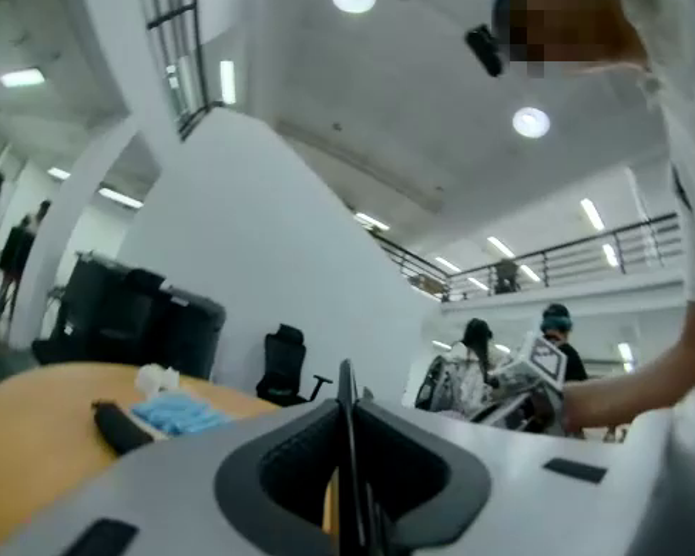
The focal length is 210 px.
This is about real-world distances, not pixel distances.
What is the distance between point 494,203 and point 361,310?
15.924 feet

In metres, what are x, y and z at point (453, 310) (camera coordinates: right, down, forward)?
(2.549, 0.744, 4.801)

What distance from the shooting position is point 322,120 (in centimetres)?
475.9

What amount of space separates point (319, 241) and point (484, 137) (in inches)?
167.42

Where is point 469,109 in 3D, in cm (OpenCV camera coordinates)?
(238.4, -339.1, 336.1)

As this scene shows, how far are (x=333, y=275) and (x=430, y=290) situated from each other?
143.50 inches

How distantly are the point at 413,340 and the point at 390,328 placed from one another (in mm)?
438

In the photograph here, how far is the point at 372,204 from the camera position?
6.818m

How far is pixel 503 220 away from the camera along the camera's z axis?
5061 mm

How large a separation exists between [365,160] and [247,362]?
5573mm

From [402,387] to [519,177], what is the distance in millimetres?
5117

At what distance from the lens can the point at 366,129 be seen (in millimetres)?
4648

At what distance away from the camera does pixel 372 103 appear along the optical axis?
13.214ft

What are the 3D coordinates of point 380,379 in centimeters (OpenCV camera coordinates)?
(44.3, 133.8, 261.6)

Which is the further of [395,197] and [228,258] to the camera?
[395,197]

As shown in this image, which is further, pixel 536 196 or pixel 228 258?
pixel 536 196

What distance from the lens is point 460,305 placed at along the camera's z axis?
4.587 m

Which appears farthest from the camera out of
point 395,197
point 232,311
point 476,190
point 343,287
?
point 395,197

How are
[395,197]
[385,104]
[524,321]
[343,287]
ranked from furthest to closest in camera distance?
[395,197] > [385,104] > [524,321] > [343,287]

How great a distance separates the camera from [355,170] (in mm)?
5831

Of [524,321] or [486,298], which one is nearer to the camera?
[524,321]

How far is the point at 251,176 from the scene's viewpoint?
243.6cm

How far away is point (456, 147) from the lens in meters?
4.221
